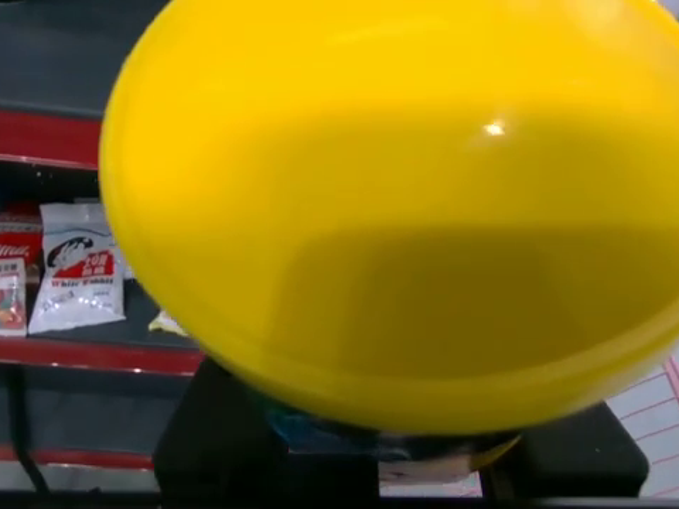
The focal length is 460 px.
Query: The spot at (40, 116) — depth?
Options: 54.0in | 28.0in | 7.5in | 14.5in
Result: 14.5in
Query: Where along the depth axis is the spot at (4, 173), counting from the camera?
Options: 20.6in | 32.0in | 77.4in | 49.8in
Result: 32.0in
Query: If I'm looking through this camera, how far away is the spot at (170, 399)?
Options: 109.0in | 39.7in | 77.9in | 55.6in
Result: 39.7in
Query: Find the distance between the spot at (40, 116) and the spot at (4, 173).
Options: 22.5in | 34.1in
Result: 22.5in
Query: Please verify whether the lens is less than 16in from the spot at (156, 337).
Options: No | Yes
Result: No
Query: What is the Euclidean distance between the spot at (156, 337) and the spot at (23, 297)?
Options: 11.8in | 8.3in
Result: 8.3in
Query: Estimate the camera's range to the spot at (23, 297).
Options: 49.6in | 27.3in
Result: 27.3in
